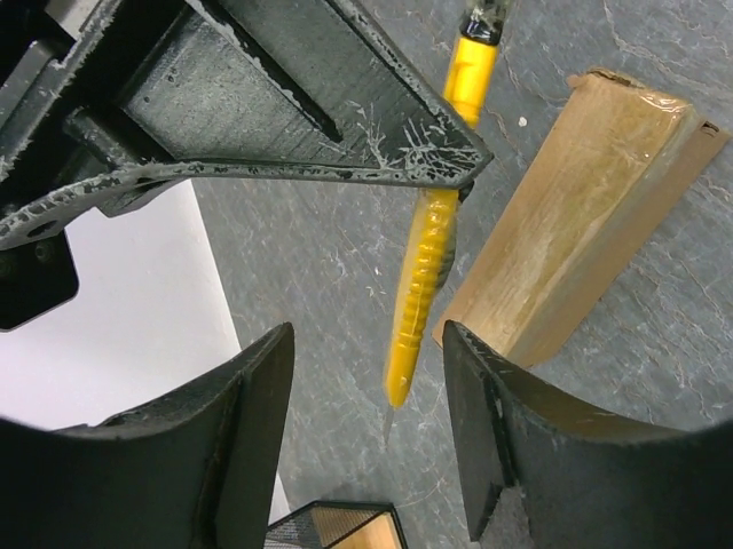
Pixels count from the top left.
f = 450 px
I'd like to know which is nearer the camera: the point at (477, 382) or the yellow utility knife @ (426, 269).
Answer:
The point at (477, 382) sits closer.
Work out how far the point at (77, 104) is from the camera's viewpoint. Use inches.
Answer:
It's 3.9 inches away.
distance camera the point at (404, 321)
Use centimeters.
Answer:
Roughly 13.3 centimeters.
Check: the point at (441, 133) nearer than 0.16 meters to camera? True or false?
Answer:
true
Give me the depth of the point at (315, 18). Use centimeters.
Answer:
It's roughly 10.0 centimeters from the lens.
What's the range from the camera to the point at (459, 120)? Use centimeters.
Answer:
Approximately 10.6 centimeters.
